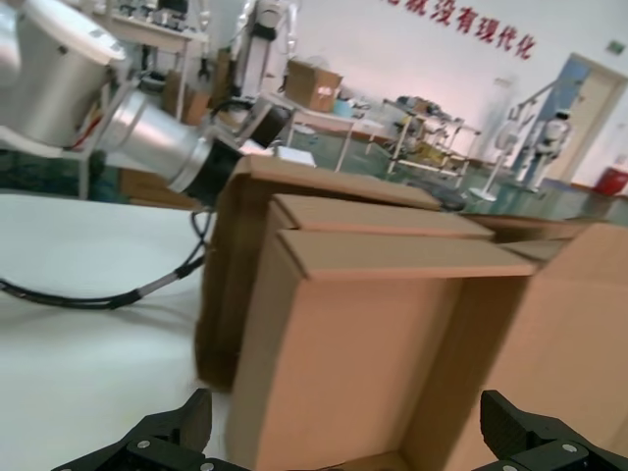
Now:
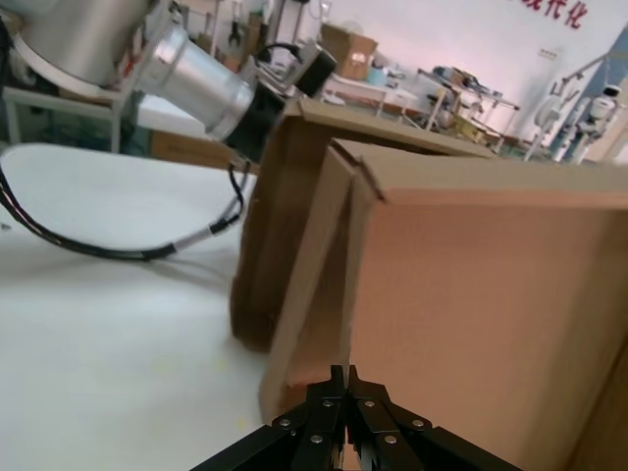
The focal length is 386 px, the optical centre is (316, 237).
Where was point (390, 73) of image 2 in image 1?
[355, 104]
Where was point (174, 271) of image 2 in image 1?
[139, 316]
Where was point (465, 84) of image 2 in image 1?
[429, 112]
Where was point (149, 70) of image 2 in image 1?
[109, 132]
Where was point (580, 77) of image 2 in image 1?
[534, 102]
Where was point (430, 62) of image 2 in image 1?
[395, 92]
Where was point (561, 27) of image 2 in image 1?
[512, 58]
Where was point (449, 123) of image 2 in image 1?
[416, 148]
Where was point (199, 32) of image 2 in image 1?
[169, 69]
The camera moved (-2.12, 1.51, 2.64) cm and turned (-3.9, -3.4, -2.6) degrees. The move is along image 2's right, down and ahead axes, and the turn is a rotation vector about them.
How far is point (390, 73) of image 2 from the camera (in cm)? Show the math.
Same point in image 1: (355, 104)
Lens distortion: small
Without the rotation = (355, 104) rotated by (3.9, 3.4, 2.6) degrees = (386, 75)
Parallax in x = 386 - 390 = -4 px, too small to triangulate
Estimated depth: about 292.2 cm
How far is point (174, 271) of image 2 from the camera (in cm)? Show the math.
Same point in image 1: (139, 316)
Lens distortion: small
Without the rotation = (139, 316) rotated by (3.9, 3.4, 2.6) degrees = (165, 280)
Parallax in x = 165 - 174 = -9 px, too small to triangulate
Estimated depth: about 46.2 cm
